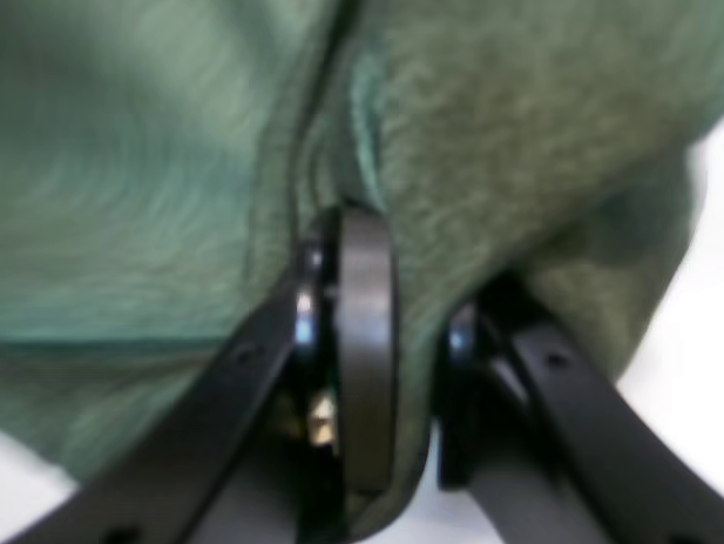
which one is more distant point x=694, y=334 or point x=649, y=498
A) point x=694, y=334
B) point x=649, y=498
A
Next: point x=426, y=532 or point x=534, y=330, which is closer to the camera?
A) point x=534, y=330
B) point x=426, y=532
A
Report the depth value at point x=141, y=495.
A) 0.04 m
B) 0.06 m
B
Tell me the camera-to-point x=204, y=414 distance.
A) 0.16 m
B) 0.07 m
B
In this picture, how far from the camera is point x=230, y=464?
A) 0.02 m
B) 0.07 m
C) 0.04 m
B
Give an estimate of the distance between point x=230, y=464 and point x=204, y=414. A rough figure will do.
0.01 m
